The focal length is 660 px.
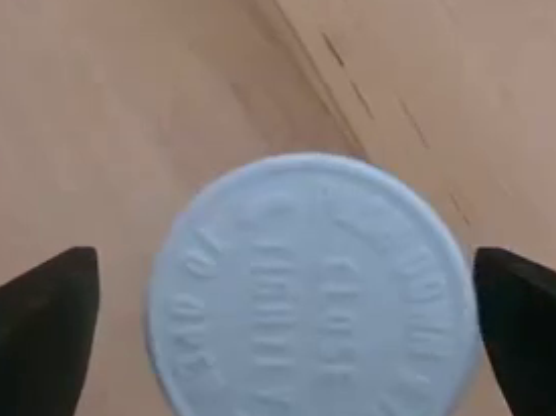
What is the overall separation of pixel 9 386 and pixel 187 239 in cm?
2.8

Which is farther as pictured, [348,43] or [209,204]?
[348,43]

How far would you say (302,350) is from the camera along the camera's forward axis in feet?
0.286

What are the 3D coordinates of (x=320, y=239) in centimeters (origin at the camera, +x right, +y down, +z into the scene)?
(0.5, 0.4, 8.7)

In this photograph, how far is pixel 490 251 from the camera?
10.9 centimetres

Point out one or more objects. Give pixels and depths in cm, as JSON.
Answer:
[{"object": "white bottle", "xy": [312, 322], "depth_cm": 8.7}]

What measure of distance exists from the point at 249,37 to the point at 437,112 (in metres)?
0.056

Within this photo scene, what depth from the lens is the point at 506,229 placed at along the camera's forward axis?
180 millimetres

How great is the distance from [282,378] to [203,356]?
1.1 centimetres

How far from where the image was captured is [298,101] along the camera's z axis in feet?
0.601

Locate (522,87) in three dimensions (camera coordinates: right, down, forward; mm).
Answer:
(65, -33, 180)

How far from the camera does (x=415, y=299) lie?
8.8cm

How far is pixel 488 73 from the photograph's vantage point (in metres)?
0.180

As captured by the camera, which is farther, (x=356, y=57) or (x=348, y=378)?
(x=356, y=57)

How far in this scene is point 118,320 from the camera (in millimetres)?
185

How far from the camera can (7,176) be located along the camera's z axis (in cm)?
18.7

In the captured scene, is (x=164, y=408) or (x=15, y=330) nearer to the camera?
(x=15, y=330)

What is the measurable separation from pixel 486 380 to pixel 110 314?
102 millimetres
